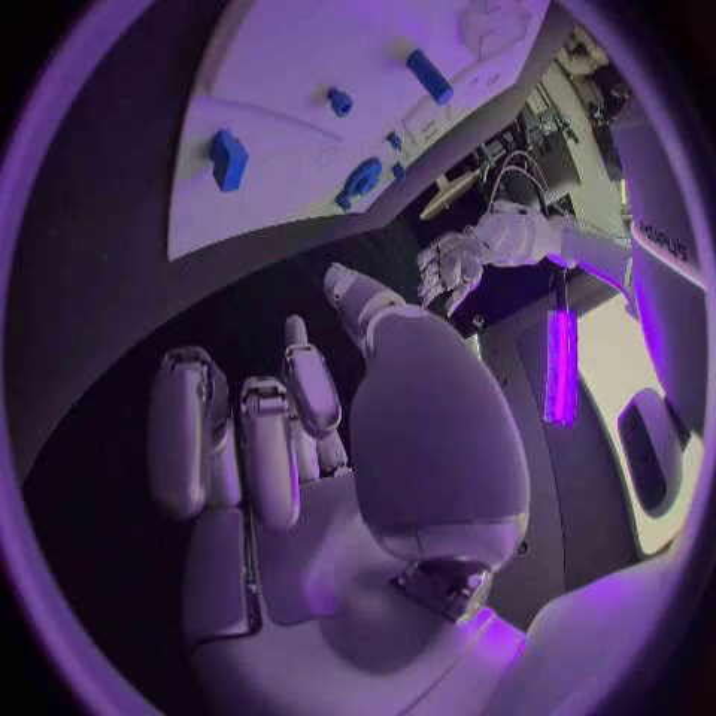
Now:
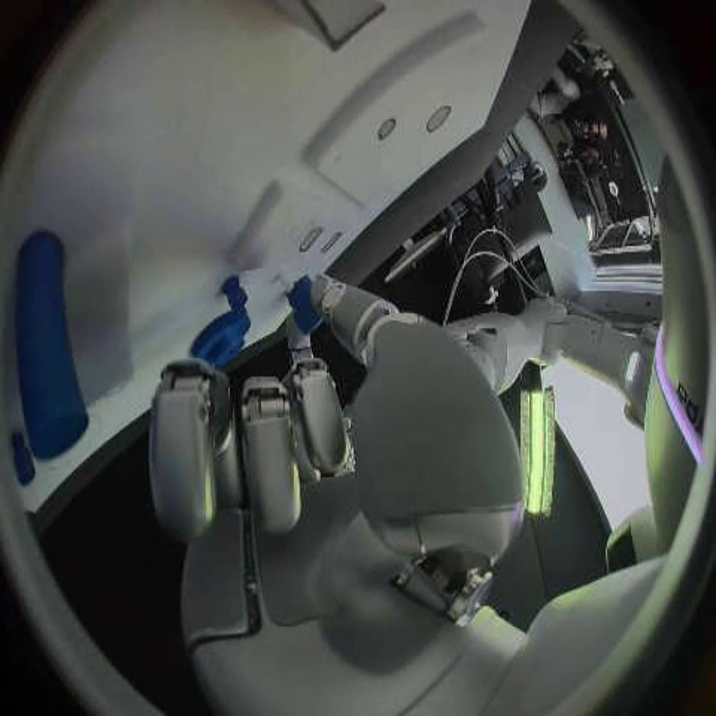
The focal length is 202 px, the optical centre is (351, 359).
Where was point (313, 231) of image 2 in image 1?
[427, 124]
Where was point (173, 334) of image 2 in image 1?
[361, 147]
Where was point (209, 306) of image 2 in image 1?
[378, 142]
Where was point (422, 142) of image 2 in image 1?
[483, 89]
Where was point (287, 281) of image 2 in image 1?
[399, 156]
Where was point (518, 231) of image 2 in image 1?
[548, 178]
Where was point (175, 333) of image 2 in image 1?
[362, 147]
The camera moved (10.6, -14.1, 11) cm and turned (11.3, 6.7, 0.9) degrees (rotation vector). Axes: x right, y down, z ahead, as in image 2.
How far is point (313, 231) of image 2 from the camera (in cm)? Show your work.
Match in image 1: (427, 124)
Lens distortion: too large to triangulate
Depth ~ 14.7 cm
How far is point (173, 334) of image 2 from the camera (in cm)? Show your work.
Match in image 1: (361, 147)
Lens distortion: too large to triangulate
Depth ~ 10.7 cm
